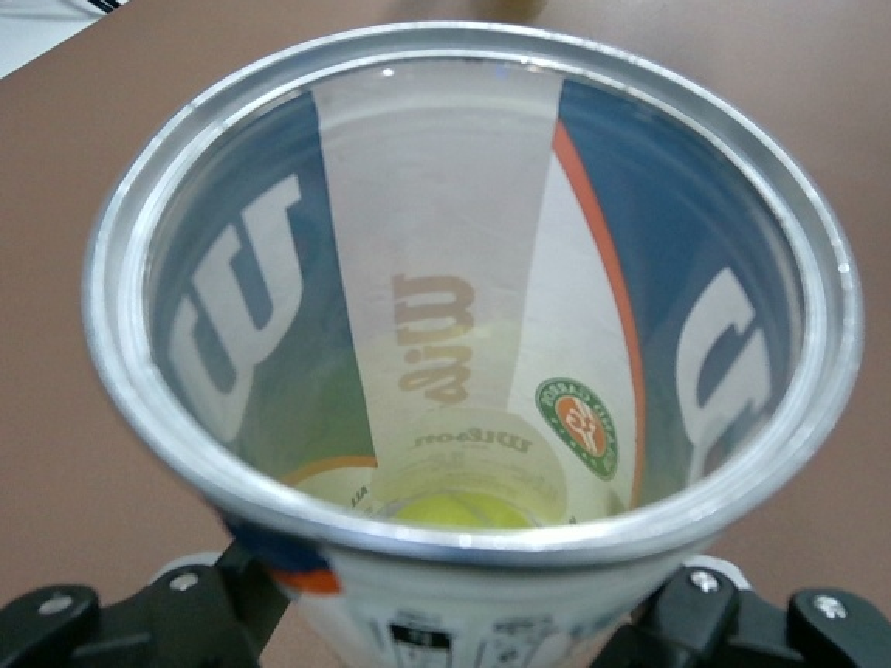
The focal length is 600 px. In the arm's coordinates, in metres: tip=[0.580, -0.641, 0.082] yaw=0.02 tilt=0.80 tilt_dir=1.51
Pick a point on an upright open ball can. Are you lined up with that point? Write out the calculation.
Upright open ball can: pixel (467, 298)
Where the gripper would land, going straight down: (459, 606)
Offset right in the image ~ -0.001 m
Offset up in the image ~ 0.047 m
Image right, in the arm's axes = (cos(yaw), sin(yaw)) = (cos(0.02), sin(0.02)) = (1.000, 0.020)
Image up, in the arm's axes = (-sin(yaw), cos(yaw)) = (-0.020, 1.000)
Move = offset right * image right + offset up * image up = -0.001 * (1.000, 0.020) + 0.047 * (-0.020, 1.000) = (-0.002, 0.047) m
Goal = tip + move = (0.580, -0.641) + (-0.002, 0.047) = (0.578, -0.594) m
Length of the move = sqrt((-0.002)**2 + 0.047**2) = 0.047 m
Lined up (within 0.02 m)? 0.047 >= 0.02, so no
